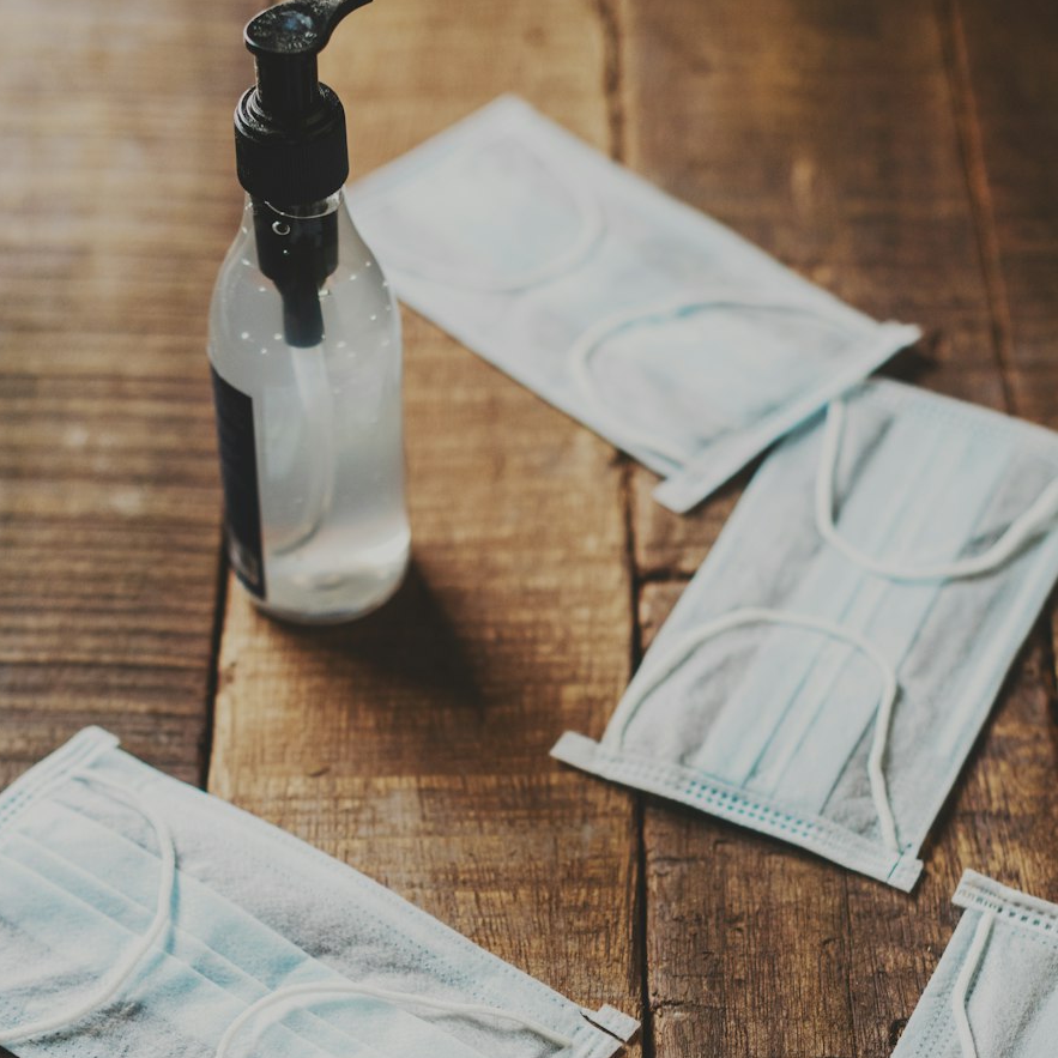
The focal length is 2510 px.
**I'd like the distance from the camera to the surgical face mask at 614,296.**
I'd say 0.819 meters.

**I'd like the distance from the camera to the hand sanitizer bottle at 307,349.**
I'd say 0.671 meters.

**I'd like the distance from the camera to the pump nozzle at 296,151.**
I'd say 0.623 meters.

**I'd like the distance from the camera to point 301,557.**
I'd say 0.721 meters.

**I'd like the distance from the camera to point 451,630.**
I'd say 0.739 meters.

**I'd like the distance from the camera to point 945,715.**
I'd say 0.714 meters.

